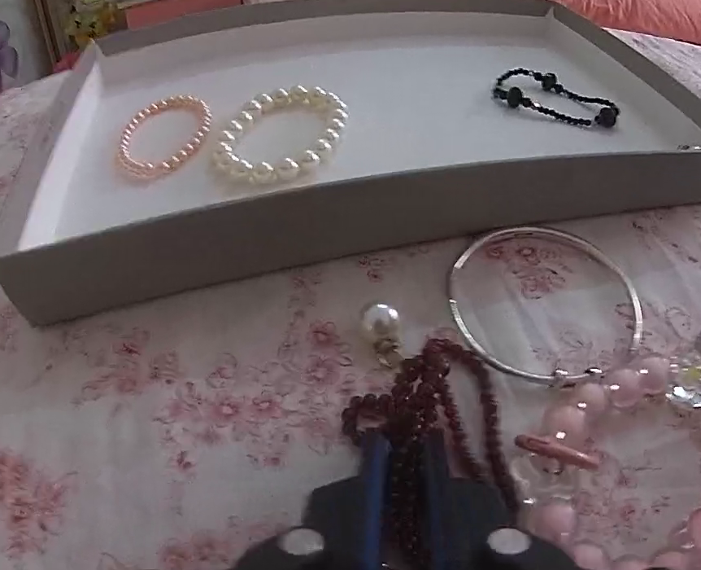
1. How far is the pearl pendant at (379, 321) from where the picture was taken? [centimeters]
14.6
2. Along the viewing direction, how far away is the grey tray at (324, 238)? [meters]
0.163
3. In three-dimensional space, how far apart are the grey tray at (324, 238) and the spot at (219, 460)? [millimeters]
77
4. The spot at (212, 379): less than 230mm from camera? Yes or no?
yes
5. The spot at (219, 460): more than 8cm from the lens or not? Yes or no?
yes
